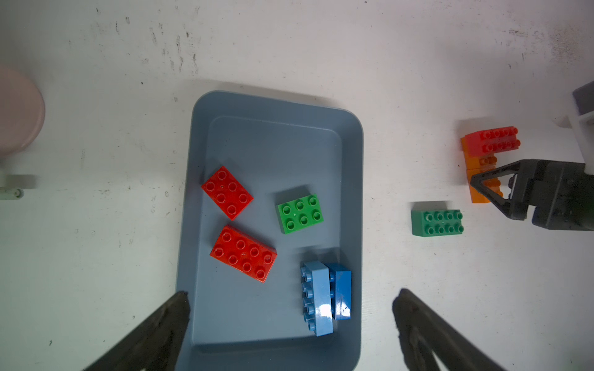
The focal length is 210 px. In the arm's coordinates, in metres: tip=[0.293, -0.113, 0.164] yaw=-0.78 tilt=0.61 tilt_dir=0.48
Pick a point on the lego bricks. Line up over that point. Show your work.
Lego bricks: pixel (243, 253)
Spot straight below the gripper: (268, 246)
Gap right in the image ~ -0.025 m
Gap up in the image ~ -0.006 m
Image right, in the arm's axes = (cos(yaw), sin(yaw)) = (cos(-0.78), sin(-0.78)) = (0.711, -0.703)
Image up, in the arm's axes = (-sin(yaw), cos(yaw)) = (0.703, 0.711)
Move = gap right * image right + gap up * image up = -0.025 * (0.711, -0.703) + (-0.006) * (0.703, 0.711) = (-0.022, 0.013) m
Target = tip + move = (0.293, -0.113) + (-0.022, 0.013) = (0.271, -0.100) m
Length of the move = sqrt((-0.022)**2 + 0.013**2) = 0.026 m
Already lined up (within 0.02 m)? 0.026 >= 0.02, so no
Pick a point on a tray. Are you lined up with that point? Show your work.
Tray: pixel (273, 134)
Spot straight below the gripper: (268, 246)
Gap right in the image ~ 0.006 m
Gap up in the image ~ 0.123 m
Image right, in the arm's axes = (cos(yaw), sin(yaw)) = (cos(-0.78), sin(-0.78)) = (0.711, -0.703)
Image up, in the arm's axes = (-sin(yaw), cos(yaw)) = (0.703, 0.711)
Move = gap right * image right + gap up * image up = 0.006 * (0.711, -0.703) + 0.123 * (0.703, 0.711) = (0.091, 0.083) m
Target = tip + move = (0.293, -0.113) + (0.091, 0.083) = (0.384, -0.030) m
Length of the move = sqrt(0.091**2 + 0.083**2) = 0.123 m
Lined up (within 0.02 m)? 0.123 >= 0.02, so no
